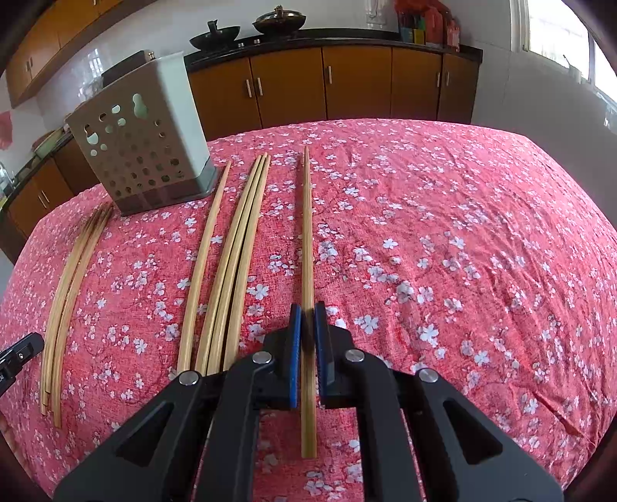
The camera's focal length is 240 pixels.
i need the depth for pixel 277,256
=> I'd say 0.160 m.
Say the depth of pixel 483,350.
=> I'd say 0.101 m.
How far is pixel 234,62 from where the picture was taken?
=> The depth is 0.887 m.
